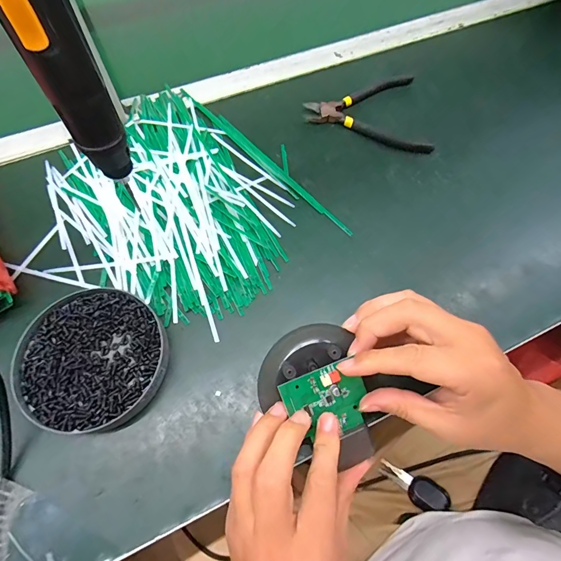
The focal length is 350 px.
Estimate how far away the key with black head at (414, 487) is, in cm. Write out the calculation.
Edges: (380, 460), (450, 509)
Actual size across the line of sight ≈ 9.7 cm
Size in the image = √((450 − 380)² + (509 − 460)²) = 85 px
Distance from the camera = focal length × actual size ÷ size in the image = 350 × 9.7 ÷ 85 = 39.9 cm
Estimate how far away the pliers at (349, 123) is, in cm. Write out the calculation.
Edges: (303, 103), (434, 149)
Actual size across the line of sight ≈ 16.4 cm
Size in the image = √((434 − 303)² + (149 − 103)²) = 139 px
Distance from the camera = focal length × actual size ÷ size in the image = 350 × 16.4 ÷ 139 = 41.3 cm
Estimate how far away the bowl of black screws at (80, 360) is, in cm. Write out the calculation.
Edges: (11, 360), (168, 360)
Actual size across the line of sight ≈ 12.8 cm
Size in the image = 168 − 11 = 157 px
Distance from the camera = focal length × actual size ÷ size in the image = 350 × 12.8 ÷ 157 = 28.5 cm
